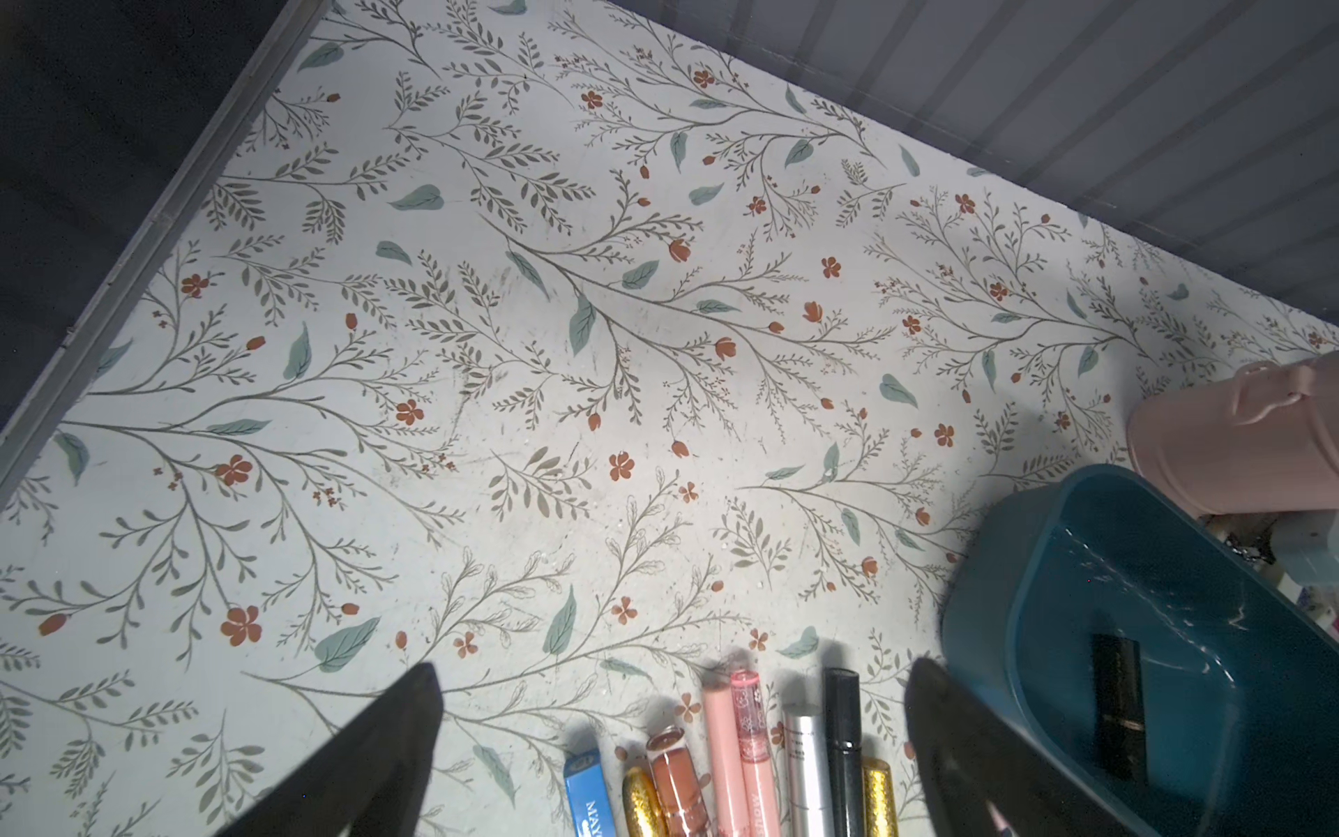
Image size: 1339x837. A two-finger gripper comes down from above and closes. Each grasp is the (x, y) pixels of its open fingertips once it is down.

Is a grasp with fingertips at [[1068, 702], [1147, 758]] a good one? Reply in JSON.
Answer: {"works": true}

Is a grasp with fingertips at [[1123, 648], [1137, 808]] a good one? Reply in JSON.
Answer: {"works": false, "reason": "finger_hits_object"}

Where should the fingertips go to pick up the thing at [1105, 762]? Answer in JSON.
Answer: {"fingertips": [[1098, 625], [1109, 783]]}

